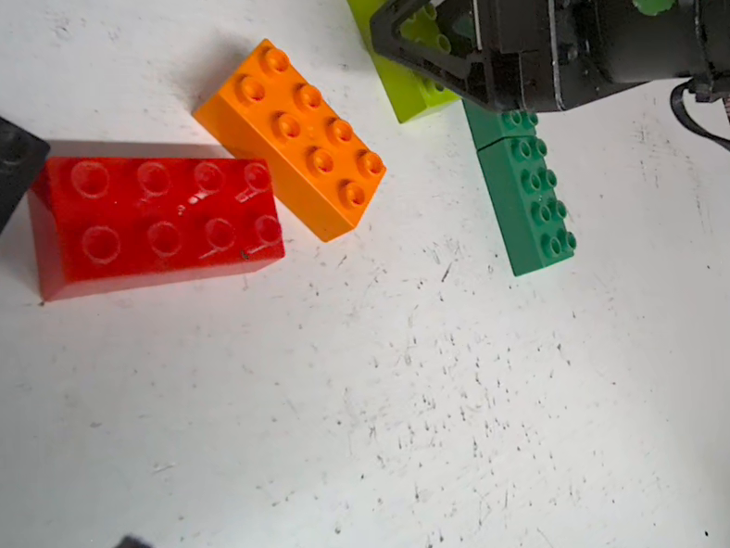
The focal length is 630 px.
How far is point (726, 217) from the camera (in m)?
0.585
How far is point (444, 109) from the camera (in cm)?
31.5
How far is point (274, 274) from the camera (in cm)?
21.8
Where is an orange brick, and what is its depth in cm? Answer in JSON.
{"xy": [270, 118], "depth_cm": 21.1}
